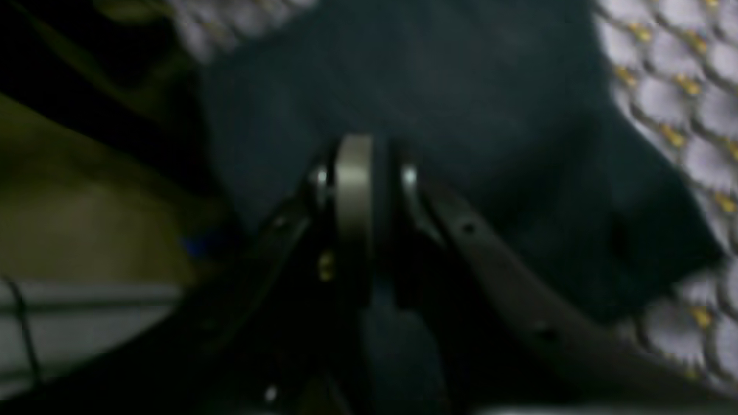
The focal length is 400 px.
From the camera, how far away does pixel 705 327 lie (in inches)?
7.23

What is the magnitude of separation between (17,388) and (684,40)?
0.357 metres

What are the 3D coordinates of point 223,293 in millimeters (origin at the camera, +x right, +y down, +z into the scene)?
(-24, 14, 66)

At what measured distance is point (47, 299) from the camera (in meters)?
0.206

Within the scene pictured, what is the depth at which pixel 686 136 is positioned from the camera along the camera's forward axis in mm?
199

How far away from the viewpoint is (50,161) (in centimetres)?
109.1

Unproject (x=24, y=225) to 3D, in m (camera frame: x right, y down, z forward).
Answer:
(-0.901, 0.045, 1.069)

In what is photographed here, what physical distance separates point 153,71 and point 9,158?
0.487 metres

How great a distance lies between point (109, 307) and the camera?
239 millimetres

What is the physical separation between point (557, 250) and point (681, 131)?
100 mm

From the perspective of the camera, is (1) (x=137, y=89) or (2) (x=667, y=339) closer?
(2) (x=667, y=339)

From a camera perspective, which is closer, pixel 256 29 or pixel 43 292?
pixel 43 292

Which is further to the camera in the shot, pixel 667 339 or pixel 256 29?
pixel 256 29

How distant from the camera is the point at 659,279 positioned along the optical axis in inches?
6.60

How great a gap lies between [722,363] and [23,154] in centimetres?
146.2

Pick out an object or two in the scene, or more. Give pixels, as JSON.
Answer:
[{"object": "dark T-shirt", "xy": [435, 75]}]

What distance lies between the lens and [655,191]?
6.47 inches

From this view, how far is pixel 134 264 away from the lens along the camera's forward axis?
994 mm
